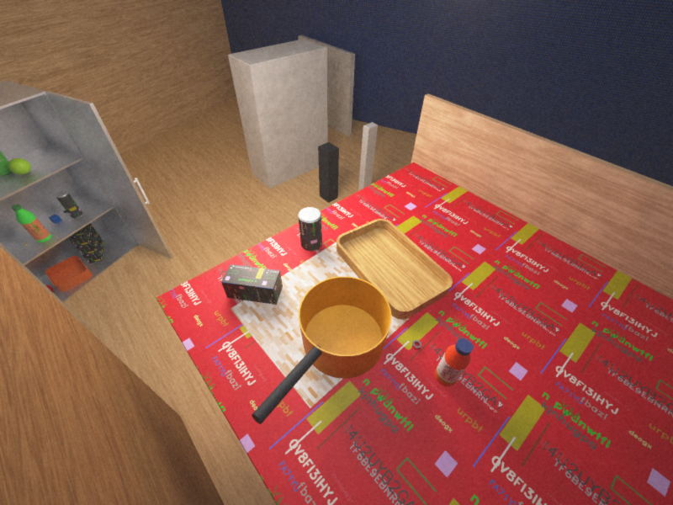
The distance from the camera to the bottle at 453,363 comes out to 24.9 inches.
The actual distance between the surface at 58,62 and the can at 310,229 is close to 90.4 inches.
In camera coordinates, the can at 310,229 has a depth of 35.7 inches.
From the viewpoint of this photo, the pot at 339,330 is 31.0 inches away.
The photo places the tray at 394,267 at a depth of 36.7 inches.
